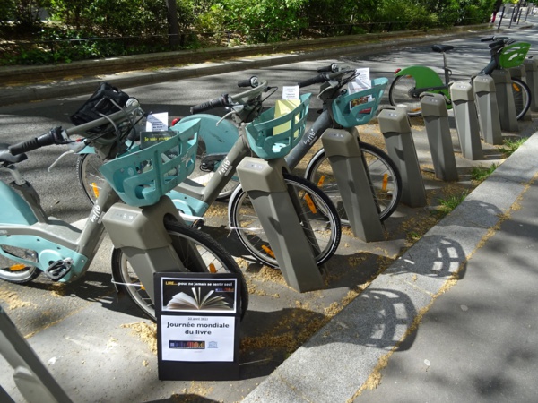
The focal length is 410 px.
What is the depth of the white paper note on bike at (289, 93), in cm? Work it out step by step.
Edges: (282, 92), (299, 92)
True size ≈ 13.1 cm
Size in the image = 299 - 282 = 17 px
Depth = focal length · true size / size in the image = 410 · 13.1 / 17 = 315.9 cm
